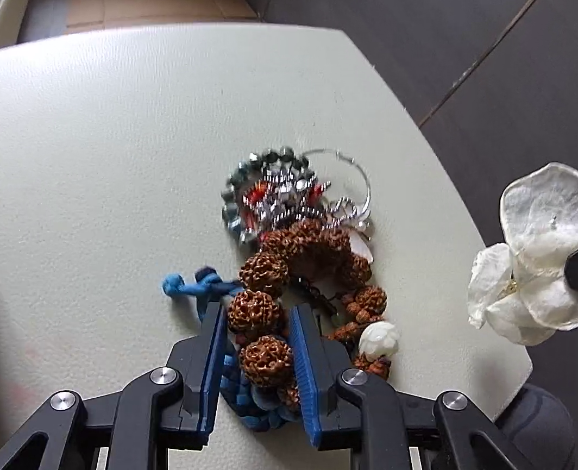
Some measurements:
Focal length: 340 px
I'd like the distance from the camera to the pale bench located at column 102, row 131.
Roughly 15.9 cm.

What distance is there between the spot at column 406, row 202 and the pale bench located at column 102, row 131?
Roughly 19.6 cm.

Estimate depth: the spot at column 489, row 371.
Roughly 18.4 cm.

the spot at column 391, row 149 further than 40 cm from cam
Nope.

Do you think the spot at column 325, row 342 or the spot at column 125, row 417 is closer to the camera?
The spot at column 125, row 417.

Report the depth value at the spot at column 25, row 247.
Roughly 12.0 cm.

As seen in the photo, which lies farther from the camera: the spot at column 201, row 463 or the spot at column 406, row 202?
The spot at column 406, row 202.

